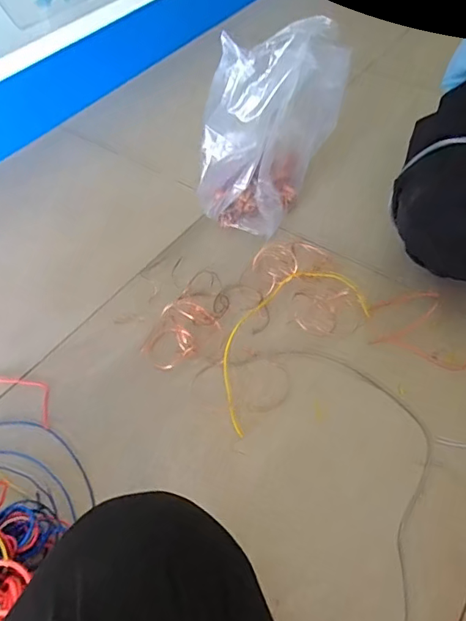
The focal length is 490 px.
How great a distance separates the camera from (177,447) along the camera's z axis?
621mm

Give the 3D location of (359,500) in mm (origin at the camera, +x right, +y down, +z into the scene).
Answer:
(148, 223, 575)

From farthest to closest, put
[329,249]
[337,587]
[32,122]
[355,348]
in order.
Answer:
1. [32,122]
2. [329,249]
3. [355,348]
4. [337,587]

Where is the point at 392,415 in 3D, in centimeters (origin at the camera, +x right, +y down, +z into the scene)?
(20.8, 13.8, 64.0)

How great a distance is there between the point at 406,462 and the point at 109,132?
89.5 centimetres

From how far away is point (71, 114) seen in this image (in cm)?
109.0

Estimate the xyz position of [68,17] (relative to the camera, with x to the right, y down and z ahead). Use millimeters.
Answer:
(-343, -613, 1026)

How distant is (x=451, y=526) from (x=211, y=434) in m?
0.298

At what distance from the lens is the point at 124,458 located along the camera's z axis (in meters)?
0.613

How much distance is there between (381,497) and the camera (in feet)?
1.885

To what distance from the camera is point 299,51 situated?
25.20 inches

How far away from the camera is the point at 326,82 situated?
73.4cm

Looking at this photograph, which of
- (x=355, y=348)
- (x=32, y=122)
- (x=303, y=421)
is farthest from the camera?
(x=32, y=122)

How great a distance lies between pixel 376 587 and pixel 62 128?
3.367 ft

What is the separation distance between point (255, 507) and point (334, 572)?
0.108m

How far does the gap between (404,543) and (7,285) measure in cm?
67.7

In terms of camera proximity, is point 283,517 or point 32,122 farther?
point 32,122

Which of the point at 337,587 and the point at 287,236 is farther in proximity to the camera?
the point at 287,236

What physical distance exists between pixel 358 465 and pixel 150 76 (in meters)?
0.985

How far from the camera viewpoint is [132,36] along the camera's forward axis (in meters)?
1.107

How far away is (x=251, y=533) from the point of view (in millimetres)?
554

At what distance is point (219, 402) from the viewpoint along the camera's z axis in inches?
25.64

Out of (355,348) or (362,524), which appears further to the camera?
(355,348)
